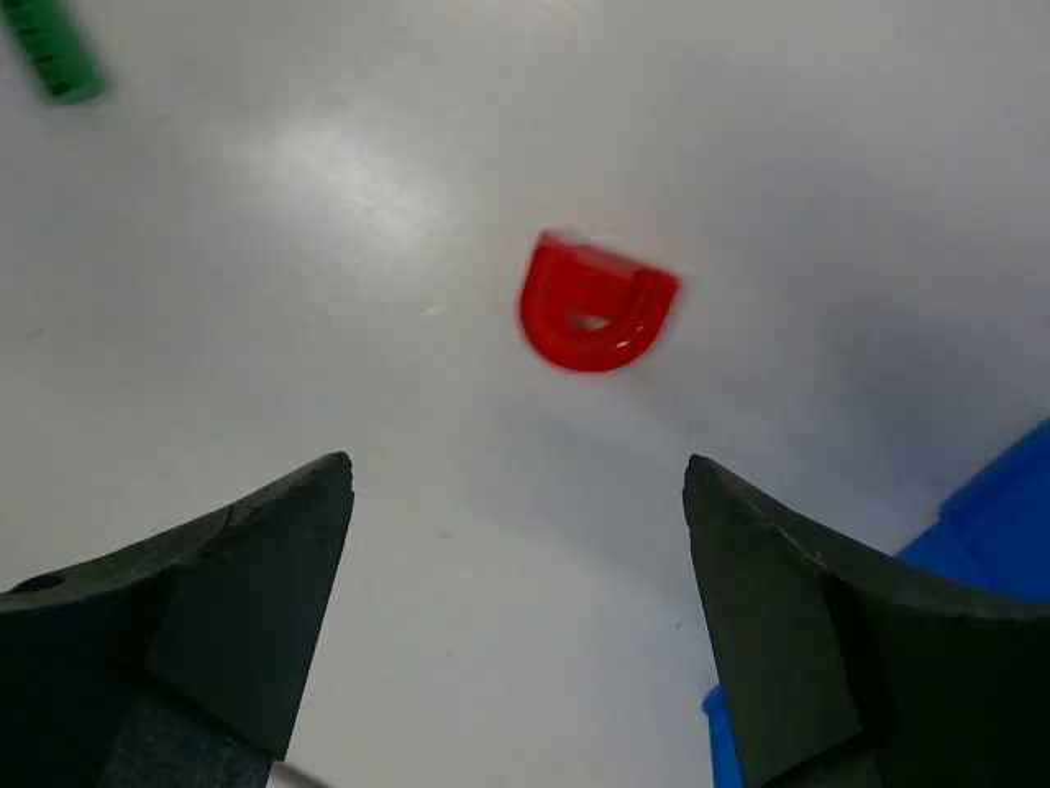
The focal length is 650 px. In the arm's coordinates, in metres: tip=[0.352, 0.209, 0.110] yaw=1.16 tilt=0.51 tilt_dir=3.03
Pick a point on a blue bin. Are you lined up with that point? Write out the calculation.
Blue bin: at (990, 537)
Spot straight below the gripper: (564, 353)
Offset right in the picture ≈ 0.145 m
Offset up in the picture ≈ -0.052 m
Picture right, in the arm's axes = (cos(yaw), sin(yaw)) = (cos(1.16), sin(1.16)) = (0.399, 0.917)
Picture up, in the arm's axes = (-sin(yaw), cos(yaw)) = (-0.917, 0.399)
Move = offset right × picture right + offset up × picture up = 0.145 × (0.399, 0.917) + (-0.052) × (-0.917, 0.399) = (0.106, 0.112) m
Goal = tip + move = (0.352, 0.209) + (0.106, 0.112) = (0.458, 0.321) m
Distance to move = √(0.106² + 0.112²) = 0.154 m
Lined up (within 0.02 m)? 0.154 ≥ 0.02, so no
